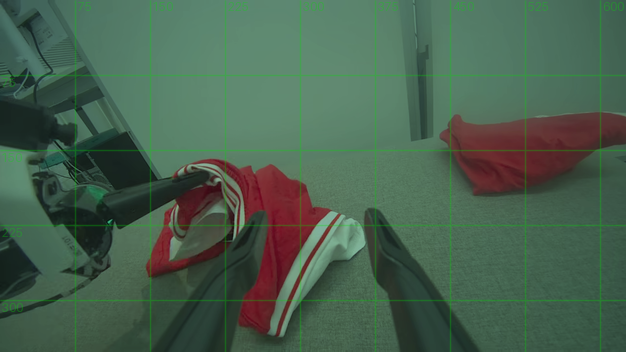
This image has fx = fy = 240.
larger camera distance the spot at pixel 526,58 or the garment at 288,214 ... spot at pixel 526,58
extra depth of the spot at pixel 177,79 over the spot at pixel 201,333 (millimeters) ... 680
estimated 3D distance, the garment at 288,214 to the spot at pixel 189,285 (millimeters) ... 152
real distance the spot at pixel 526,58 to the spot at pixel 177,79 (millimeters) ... 973
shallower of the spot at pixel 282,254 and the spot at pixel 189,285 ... spot at pixel 282,254
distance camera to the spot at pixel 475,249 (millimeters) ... 214
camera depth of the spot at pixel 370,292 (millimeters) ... 206
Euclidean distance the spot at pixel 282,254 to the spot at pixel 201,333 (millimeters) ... 144
